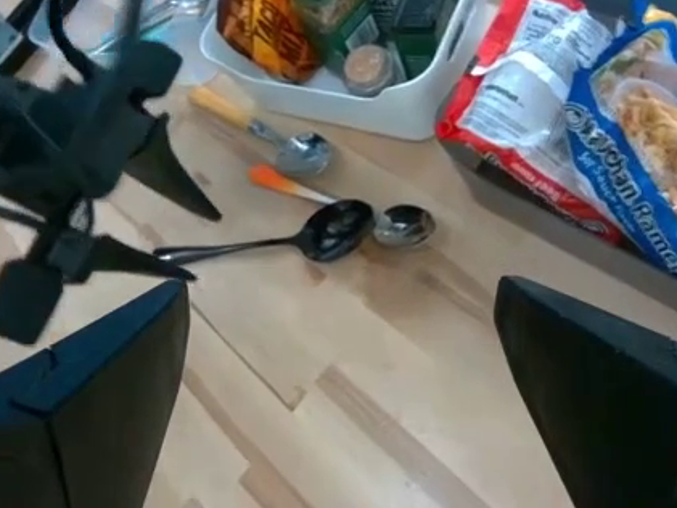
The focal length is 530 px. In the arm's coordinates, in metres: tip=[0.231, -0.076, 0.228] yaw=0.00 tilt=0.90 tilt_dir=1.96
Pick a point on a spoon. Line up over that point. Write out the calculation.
Spoon: pixel (333, 232)
Going straight down, the gripper lands at: (503, 413)
Gap right in the picture ≈ -0.091 m
Gap up in the picture ≈ 0.121 m
Picture right, in the arm's axes = (cos(yaw), sin(yaw)) = (cos(0.00), sin(0.00)) = (1.000, 0.000)
Picture up, in the arm's axes = (-sin(yaw), cos(yaw)) = (0.000, 1.000)
Move = gap right · picture right + gap up · picture up = -0.091 · (1.000, 0.000) + 0.121 · (0.000, 1.000) = (-0.091, 0.121) m
New position = tip + move = (0.231, -0.076) + (-0.091, 0.121) = (0.140, 0.045) m
Length of the move = √((-0.091)² + 0.121²) = 0.151 m
Lined up to begin with (within 0.02 m)? 0.151 ≥ 0.02, so no
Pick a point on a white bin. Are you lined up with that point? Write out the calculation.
White bin: pixel (394, 114)
Going straight down, the gripper lands at: (503, 413)
Gap right in the picture ≈ -0.036 m
Gap up in the picture ≈ 0.191 m
Picture right, in the arm's axes = (cos(yaw), sin(yaw)) = (cos(0.00), sin(0.00)) = (1.000, 0.000)
Picture up, in the arm's axes = (-sin(yaw), cos(yaw)) = (0.000, 1.000)
Move = gap right · picture right + gap up · picture up = -0.036 · (1.000, 0.000) + 0.191 · (0.000, 1.000) = (-0.036, 0.191) m
New position = tip + move = (0.231, -0.076) + (-0.036, 0.191) = (0.195, 0.115) m
Length of the move = √((-0.036)² + 0.191²) = 0.194 m
Lined up (within 0.02 m)? 0.194 ≥ 0.02, so no
